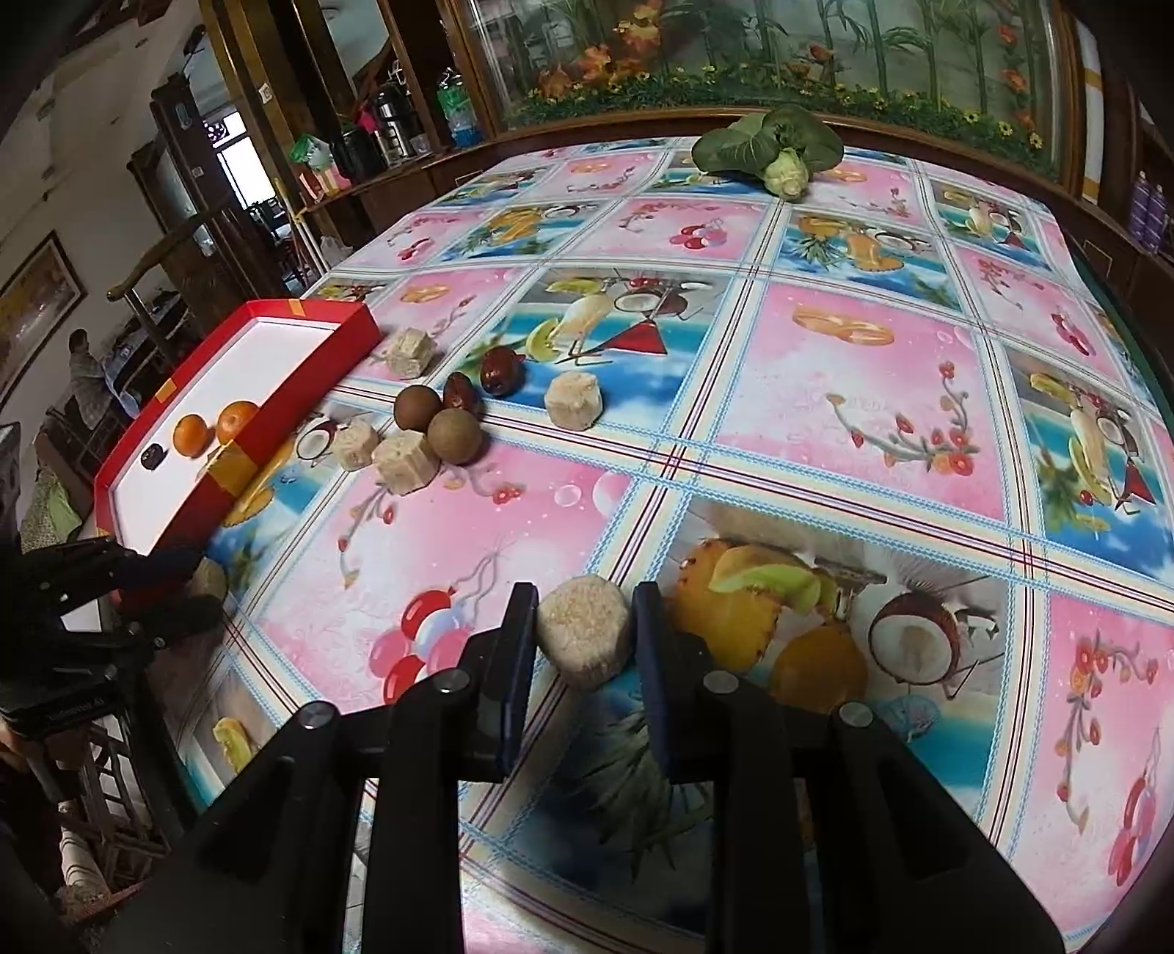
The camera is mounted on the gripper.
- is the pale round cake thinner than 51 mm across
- yes
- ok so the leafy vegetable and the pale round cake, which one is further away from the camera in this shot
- the leafy vegetable
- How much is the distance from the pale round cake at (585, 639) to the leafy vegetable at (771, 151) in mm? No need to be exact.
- 402 mm
